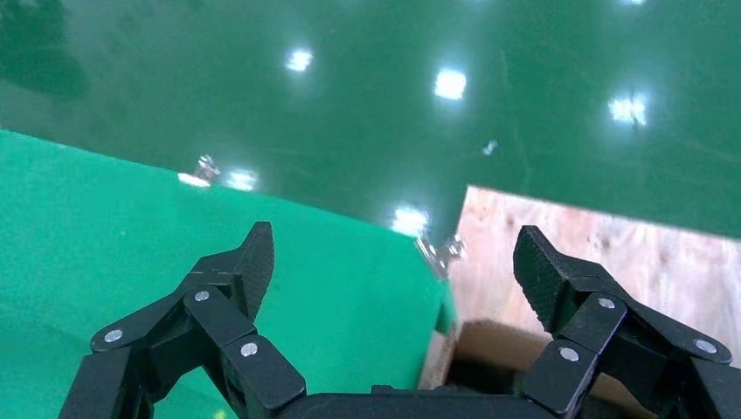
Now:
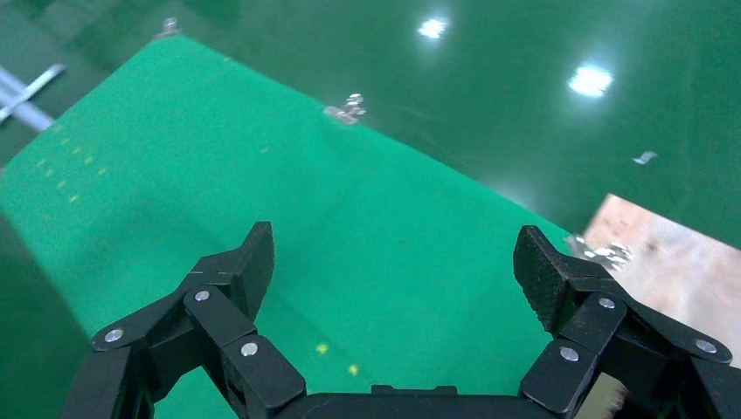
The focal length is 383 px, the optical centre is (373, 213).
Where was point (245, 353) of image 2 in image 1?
on the gripper
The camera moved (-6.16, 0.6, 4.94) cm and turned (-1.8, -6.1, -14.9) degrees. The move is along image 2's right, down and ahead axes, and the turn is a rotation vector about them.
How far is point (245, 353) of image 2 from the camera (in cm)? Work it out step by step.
Same point in image 1: it moves with the camera, so can't triangulate
Depth by eye ≈ 8.0 cm
